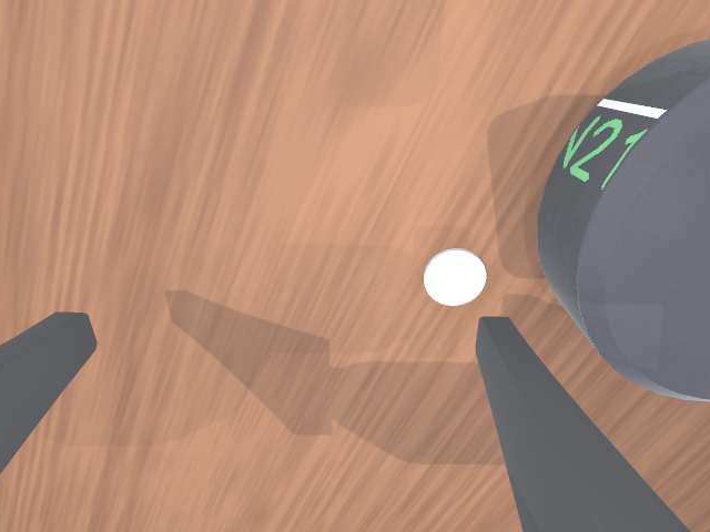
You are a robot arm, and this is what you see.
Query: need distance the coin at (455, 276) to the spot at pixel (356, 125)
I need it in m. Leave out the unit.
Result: 0.051
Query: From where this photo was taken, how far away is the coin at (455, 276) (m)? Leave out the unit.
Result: 0.127
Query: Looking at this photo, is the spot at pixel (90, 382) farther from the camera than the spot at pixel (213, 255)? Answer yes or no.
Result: Yes.
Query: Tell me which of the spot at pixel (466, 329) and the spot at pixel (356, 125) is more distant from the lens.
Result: spot at pixel (466, 329)
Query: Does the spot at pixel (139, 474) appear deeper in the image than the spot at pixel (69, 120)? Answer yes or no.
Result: Yes.
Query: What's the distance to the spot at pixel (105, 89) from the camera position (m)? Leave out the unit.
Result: 0.111
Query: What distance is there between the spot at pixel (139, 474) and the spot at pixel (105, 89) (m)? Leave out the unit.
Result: 0.140
